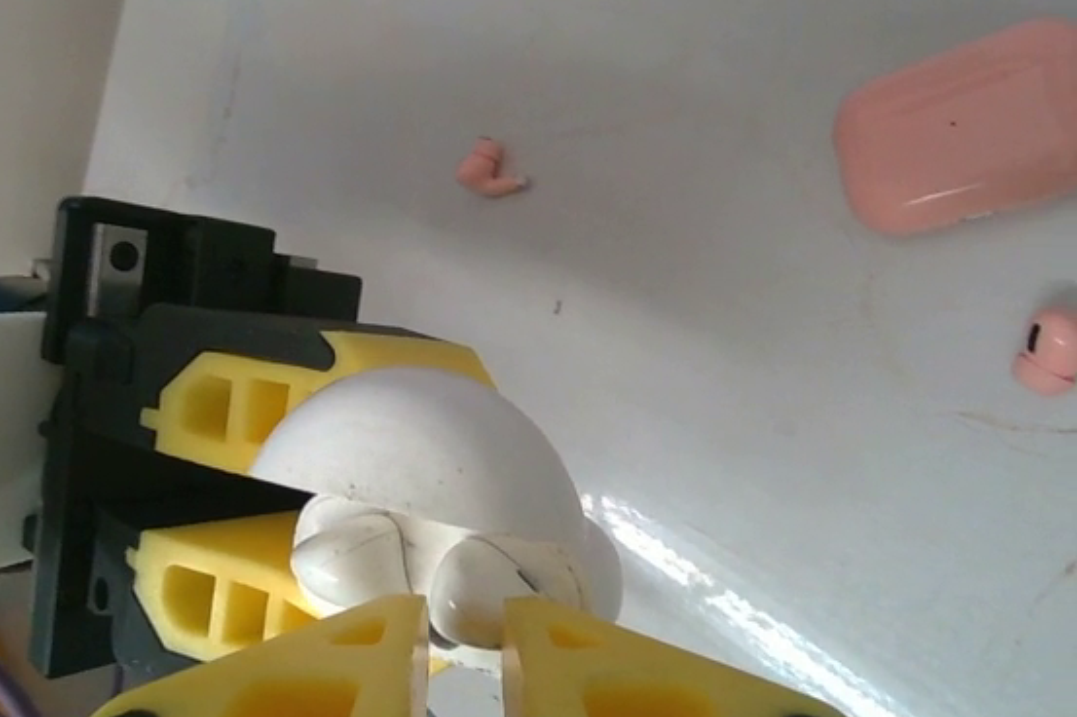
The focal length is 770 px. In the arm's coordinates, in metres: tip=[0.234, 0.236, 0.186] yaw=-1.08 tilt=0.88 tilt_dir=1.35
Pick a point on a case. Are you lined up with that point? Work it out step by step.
Case: at (966, 127)
Going straight down, the gripper lands at: (477, 626)
Offset right in the picture ~ 0.031 m
Offset up in the picture ~ 0.098 m
Picture right, in the arm's axes = (cos(yaw), sin(yaw)) = (cos(-1.08), sin(-1.08)) = (0.471, -0.882)
Picture up, in the arm's axes = (-sin(yaw), cos(yaw)) = (0.882, 0.471)
Move = offset right * picture right + offset up * picture up = 0.031 * (0.471, -0.882) + 0.098 * (0.882, 0.471) = (0.101, 0.019) m
Goal = tip + move = (0.234, 0.236) + (0.101, 0.019) = (0.335, 0.255) m
Distance to move = sqrt(0.101**2 + 0.019**2) = 0.103 m
Lined up (within 0.02 m)? 0.103 >= 0.02, so no
